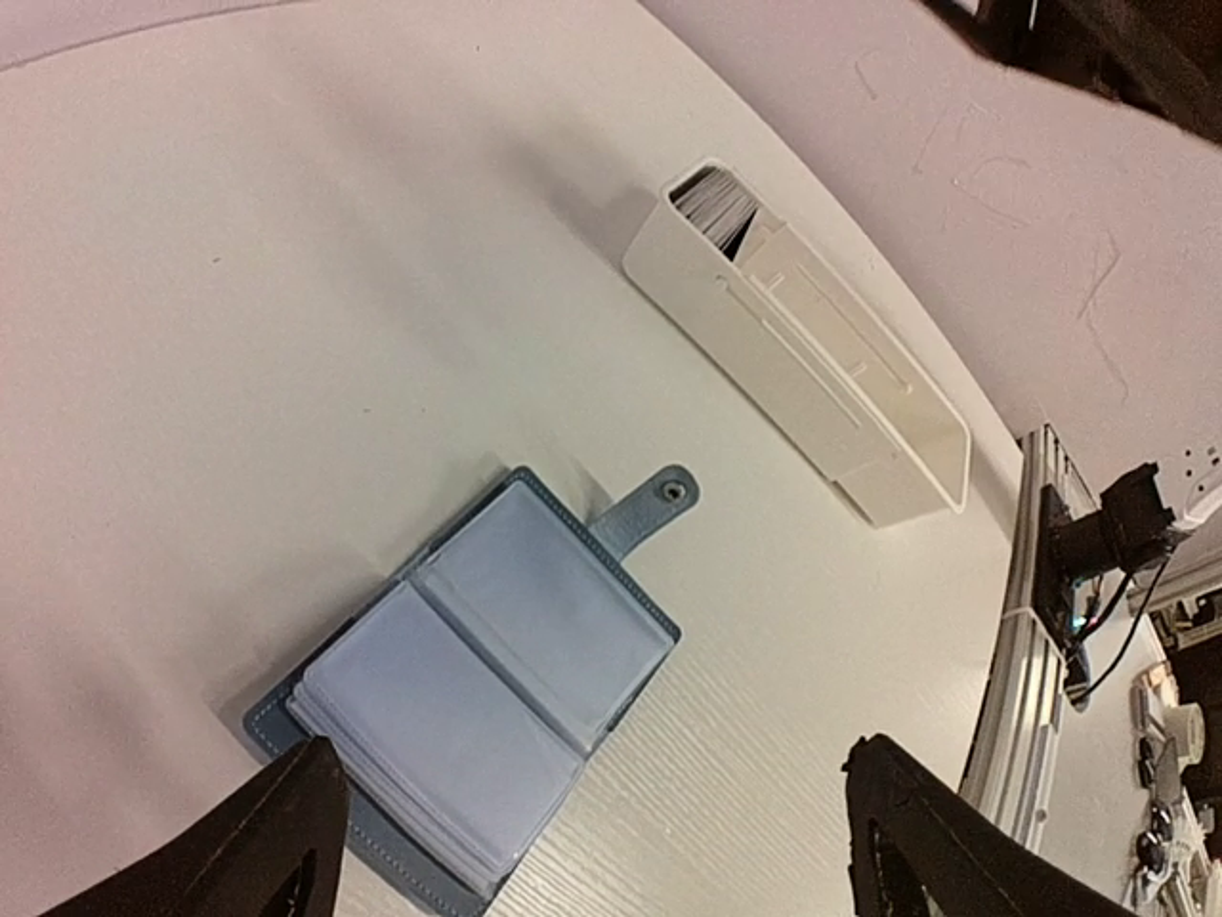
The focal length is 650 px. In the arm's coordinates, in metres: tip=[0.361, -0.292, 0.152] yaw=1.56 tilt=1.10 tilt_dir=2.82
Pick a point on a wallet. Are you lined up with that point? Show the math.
Wallet: pixel (468, 696)
Spot straight below the gripper: (391, 790)
Error right in the picture ≈ 0.025 m
Error up in the picture ≈ 0.036 m
Picture right, in the arm's axes = (cos(yaw), sin(yaw)) = (cos(1.56), sin(1.56)) = (0.011, 1.000)
Picture up, in the arm's axes = (-sin(yaw), cos(yaw)) = (-1.000, 0.011)
Move = error right * picture right + error up * picture up = 0.025 * (0.011, 1.000) + 0.036 * (-1.000, 0.011) = (-0.036, 0.025) m
New position = tip + move = (0.361, -0.292) + (-0.036, 0.025) = (0.325, -0.267) m
Distance to move = sqrt((-0.036)^2 + 0.025^2) = 0.044 m
Lined up (within 0.02 m)? 0.044 >= 0.02, so no
